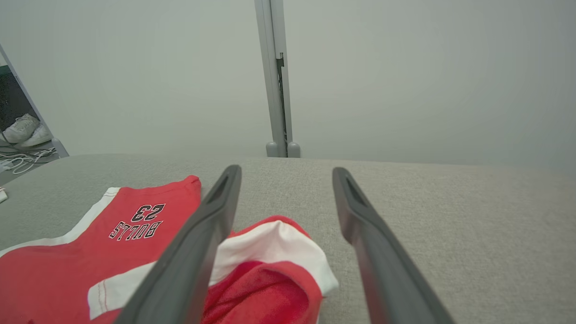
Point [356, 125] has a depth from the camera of 647 mm.
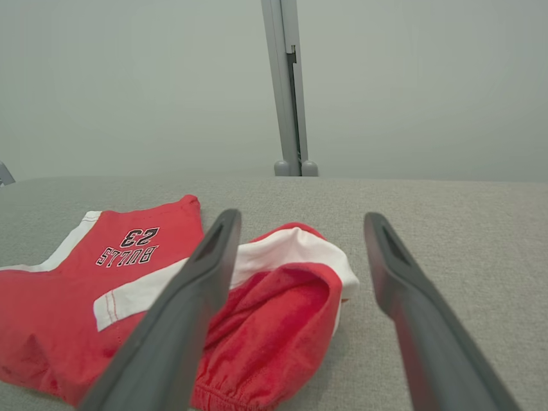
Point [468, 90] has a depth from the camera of 566 mm.
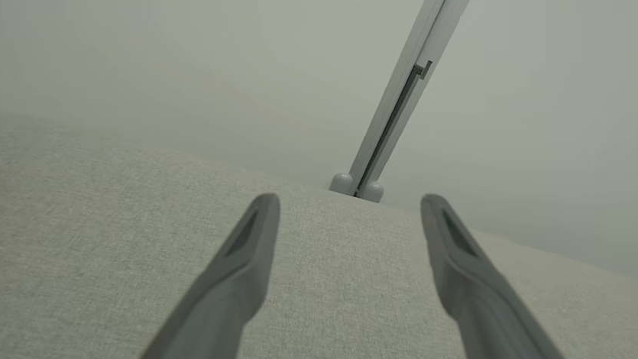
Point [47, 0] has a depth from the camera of 615 mm.
